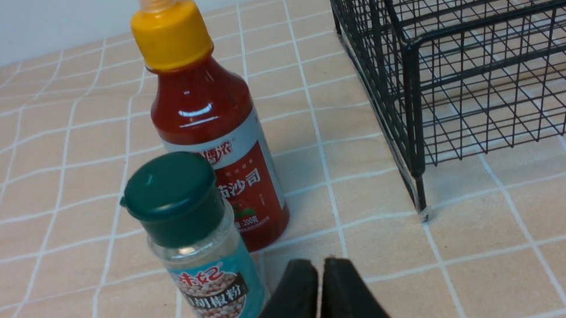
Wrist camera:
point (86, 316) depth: 0.29 metres
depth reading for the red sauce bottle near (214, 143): 0.25 metres
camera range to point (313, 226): 0.30 metres
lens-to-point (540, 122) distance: 0.31 metres
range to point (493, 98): 0.35 metres
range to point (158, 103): 0.25 metres
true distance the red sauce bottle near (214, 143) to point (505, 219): 0.16 metres
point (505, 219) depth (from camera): 0.27 metres
